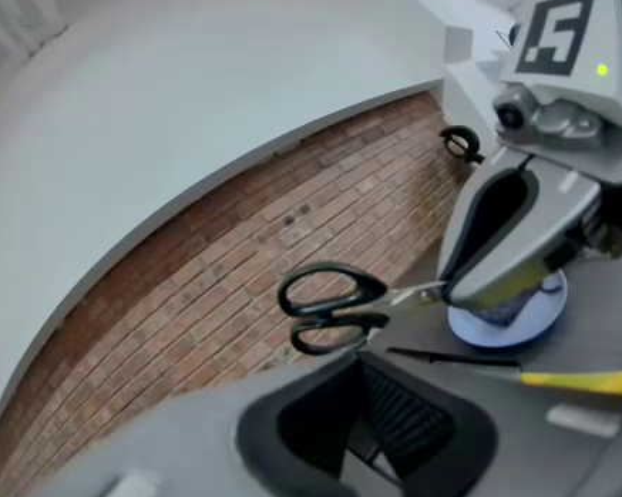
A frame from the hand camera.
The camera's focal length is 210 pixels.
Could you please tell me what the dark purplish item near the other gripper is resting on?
A white plate
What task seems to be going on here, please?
Robot grippers seem to be handling a pair of scissors.
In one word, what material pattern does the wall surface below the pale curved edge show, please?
Brick
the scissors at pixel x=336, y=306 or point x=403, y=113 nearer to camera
the scissors at pixel x=336, y=306
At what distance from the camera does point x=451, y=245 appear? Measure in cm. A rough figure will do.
11 cm
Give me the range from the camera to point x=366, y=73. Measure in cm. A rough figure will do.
75 cm
